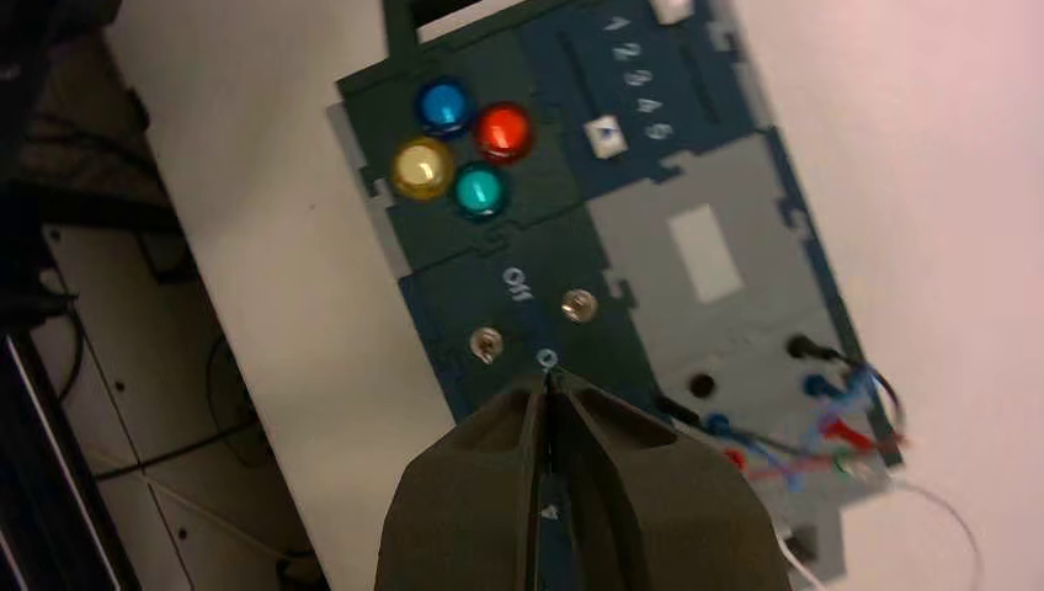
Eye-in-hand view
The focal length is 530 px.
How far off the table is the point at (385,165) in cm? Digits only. 8.7
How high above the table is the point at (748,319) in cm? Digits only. 8.4
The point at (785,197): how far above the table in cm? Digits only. 8.4
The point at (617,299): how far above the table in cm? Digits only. 8.5
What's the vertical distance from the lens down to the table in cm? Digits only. 36.5
